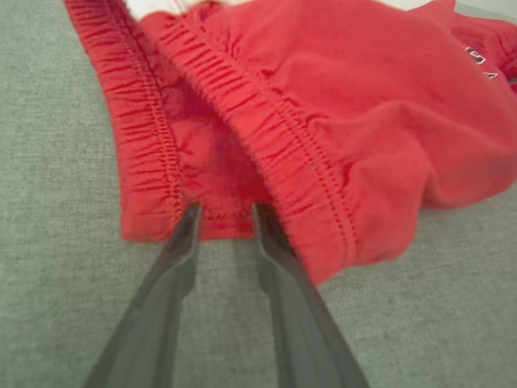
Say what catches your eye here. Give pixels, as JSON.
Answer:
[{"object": "waistband", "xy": [258, 133]}]

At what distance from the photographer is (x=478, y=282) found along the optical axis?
13.2 centimetres

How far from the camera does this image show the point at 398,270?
0.390 feet

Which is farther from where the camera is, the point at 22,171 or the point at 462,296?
the point at 462,296

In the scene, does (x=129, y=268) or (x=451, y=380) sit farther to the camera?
(x=451, y=380)

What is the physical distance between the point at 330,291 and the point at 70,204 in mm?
95

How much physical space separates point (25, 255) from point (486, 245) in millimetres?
188

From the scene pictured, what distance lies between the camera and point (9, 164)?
0.08 meters

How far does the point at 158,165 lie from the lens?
91mm

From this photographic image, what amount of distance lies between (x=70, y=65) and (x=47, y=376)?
0.12 metres

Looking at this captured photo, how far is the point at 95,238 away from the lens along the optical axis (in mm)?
85

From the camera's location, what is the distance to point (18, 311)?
7.1 centimetres

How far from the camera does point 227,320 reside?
0.09 m

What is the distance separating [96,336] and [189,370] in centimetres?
2.9

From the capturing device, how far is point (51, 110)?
96mm

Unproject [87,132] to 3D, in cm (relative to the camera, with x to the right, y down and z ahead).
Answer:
(-6.5, -2.3, 9.7)

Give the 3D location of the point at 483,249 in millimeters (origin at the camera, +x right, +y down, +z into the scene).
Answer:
(104, 25, 140)

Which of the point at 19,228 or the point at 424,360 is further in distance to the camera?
the point at 424,360
